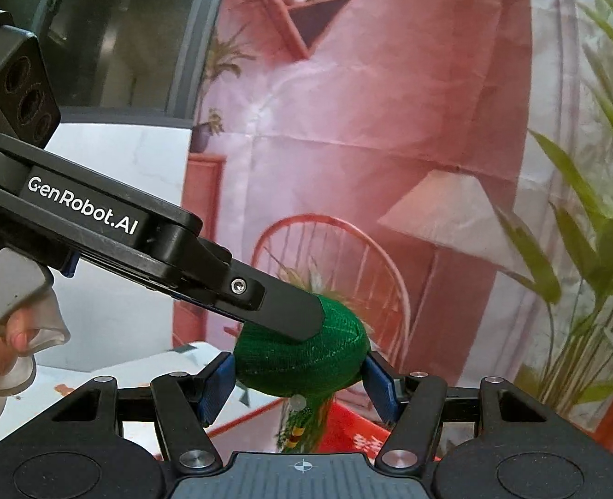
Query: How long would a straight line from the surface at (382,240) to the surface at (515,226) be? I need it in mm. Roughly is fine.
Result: 240
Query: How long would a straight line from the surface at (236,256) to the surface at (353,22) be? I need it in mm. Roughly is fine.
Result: 618
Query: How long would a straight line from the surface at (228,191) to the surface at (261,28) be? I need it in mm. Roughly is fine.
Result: 449
